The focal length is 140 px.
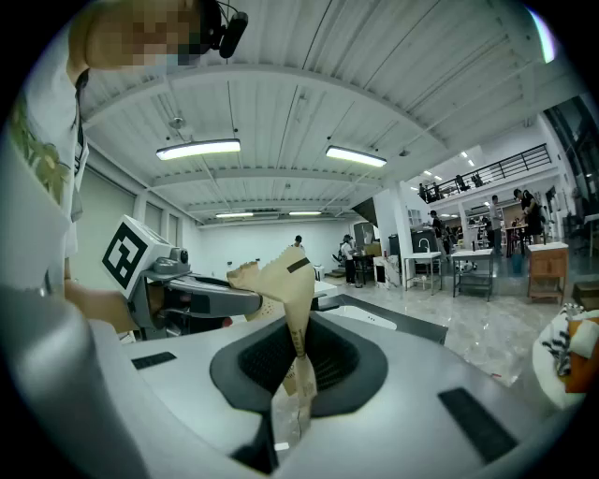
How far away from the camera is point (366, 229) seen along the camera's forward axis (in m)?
5.254

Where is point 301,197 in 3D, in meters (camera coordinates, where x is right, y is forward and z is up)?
(0.003, 4.649, 1.484)

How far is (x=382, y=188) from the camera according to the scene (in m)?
3.791

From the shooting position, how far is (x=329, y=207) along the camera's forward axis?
16.522 feet

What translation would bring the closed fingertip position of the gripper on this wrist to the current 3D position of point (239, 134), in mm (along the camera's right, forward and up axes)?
(-959, 1669, 1717)

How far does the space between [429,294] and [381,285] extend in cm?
131.2

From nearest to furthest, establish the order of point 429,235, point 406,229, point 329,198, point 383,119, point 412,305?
point 383,119
point 412,305
point 429,235
point 406,229
point 329,198

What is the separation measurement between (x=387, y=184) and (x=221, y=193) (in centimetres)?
457.5

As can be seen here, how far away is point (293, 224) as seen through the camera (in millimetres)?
5375

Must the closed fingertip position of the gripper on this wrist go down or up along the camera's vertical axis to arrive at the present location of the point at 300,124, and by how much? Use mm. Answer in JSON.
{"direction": "up", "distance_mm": 1817}

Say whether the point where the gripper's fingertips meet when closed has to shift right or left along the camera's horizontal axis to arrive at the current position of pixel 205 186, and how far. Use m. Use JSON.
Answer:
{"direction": "left", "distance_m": 2.426}

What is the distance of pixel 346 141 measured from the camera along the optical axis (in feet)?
7.168

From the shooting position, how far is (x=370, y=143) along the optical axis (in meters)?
2.215

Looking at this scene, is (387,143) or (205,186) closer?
(387,143)

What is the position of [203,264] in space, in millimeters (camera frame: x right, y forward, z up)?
(-3659, 4646, -836)

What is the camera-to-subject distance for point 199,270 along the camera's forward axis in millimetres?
4591

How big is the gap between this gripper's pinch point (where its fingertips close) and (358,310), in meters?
0.930

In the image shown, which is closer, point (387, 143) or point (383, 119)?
point (383, 119)

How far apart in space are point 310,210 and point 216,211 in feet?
11.156

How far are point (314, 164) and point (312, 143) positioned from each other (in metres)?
0.645

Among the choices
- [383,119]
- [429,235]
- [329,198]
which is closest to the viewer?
[383,119]

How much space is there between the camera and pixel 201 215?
15.014ft

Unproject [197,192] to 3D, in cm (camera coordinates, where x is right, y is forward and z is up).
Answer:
(-282.3, 320.5, 134.1)

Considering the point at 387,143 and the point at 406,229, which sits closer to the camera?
the point at 387,143

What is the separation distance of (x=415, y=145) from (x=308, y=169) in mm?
2399

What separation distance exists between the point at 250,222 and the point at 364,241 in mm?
4346

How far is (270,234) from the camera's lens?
521.6 cm
